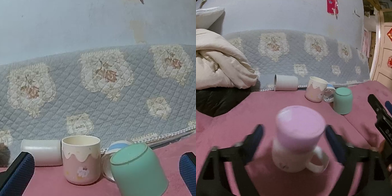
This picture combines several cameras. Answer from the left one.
**Question:** To grasp the upright pink-cream mug @ (80, 159), what opening width is needed? Give it in inches.
**Answer:** 3.1 inches

**Question:** Find which of the upright pink-cream mug @ (80, 159) and the mint green cup @ (138, 178) lies farther from the camera.
**Answer:** The upright pink-cream mug

**Question:** Camera distance of the quilted grey cover @ (107, 87)? Give it in inches.
**Answer:** 24.8 inches

